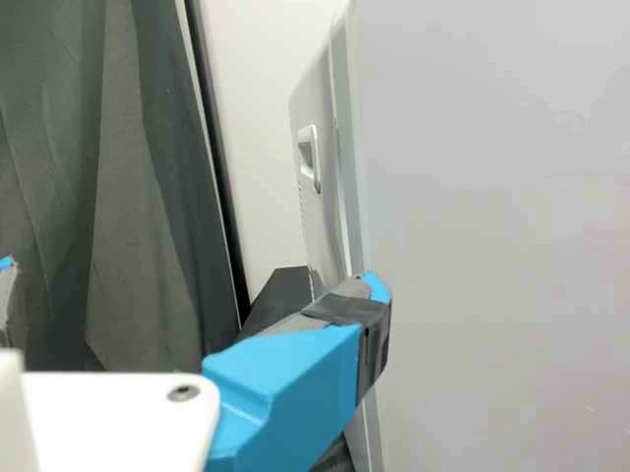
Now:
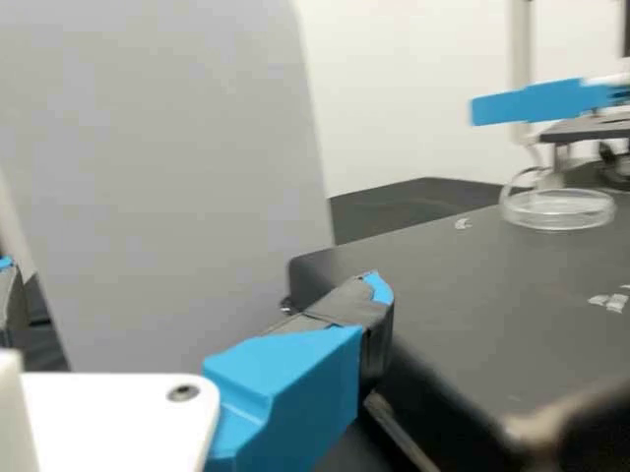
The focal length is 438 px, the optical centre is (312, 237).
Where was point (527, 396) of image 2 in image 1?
out of view
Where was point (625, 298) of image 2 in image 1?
out of view
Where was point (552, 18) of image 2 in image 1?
out of view
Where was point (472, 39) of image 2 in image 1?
out of view
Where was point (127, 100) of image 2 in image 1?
[552, 144]
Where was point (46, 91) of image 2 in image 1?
[443, 132]
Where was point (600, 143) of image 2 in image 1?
out of view
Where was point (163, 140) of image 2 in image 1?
[591, 209]
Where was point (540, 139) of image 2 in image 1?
out of view
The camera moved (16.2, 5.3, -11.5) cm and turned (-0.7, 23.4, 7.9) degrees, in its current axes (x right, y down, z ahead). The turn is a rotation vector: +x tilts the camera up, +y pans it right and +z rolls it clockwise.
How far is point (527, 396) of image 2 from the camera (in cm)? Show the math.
Match in image 1: out of view, so can't triangulate
Depth ~ 19.3 cm
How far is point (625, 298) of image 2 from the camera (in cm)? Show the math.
Match in image 1: out of view, so can't triangulate
Depth ~ 26.2 cm
